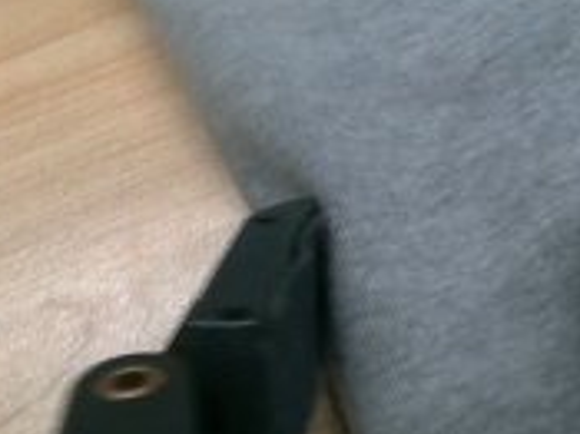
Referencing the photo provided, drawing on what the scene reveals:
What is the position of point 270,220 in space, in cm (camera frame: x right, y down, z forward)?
(-0.2, 0.0, 9.3)

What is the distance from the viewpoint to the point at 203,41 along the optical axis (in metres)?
0.109

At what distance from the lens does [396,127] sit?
103mm

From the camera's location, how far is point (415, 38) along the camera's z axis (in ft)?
0.364

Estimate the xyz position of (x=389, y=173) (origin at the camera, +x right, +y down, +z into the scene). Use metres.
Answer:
(0.014, -0.006, 0.100)

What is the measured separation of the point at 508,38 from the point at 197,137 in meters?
0.052

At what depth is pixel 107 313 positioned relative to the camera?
0.116m

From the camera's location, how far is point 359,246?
9.6 cm

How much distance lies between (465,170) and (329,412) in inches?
1.49

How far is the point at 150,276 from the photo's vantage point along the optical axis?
0.117 m

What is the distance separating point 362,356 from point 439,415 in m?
0.012

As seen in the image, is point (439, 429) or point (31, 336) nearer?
point (439, 429)

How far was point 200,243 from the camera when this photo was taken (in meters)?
0.118

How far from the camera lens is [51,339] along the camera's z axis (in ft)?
0.378

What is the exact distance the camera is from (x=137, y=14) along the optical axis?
13.1cm

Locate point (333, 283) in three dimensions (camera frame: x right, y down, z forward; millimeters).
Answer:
(6, 9, 96)

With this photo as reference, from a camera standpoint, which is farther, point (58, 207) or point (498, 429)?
point (58, 207)

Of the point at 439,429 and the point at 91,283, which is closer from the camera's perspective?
the point at 439,429

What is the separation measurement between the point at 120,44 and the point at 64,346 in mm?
54

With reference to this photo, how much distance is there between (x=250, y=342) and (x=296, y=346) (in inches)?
0.46
